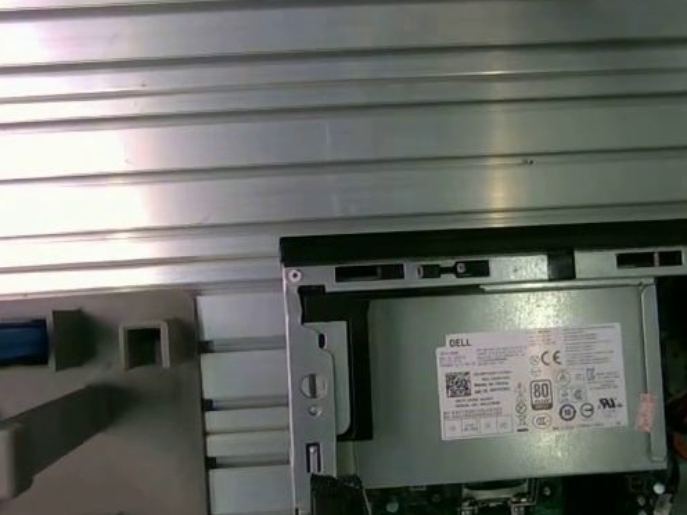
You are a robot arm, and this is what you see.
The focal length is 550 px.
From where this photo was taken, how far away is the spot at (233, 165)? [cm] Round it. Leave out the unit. 38
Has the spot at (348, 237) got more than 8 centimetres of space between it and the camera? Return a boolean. True
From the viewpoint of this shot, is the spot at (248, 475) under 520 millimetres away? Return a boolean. True
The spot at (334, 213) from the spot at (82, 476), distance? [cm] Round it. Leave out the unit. 25
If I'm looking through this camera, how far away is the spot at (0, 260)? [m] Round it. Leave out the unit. 0.36
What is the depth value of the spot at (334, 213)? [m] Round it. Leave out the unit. 0.38
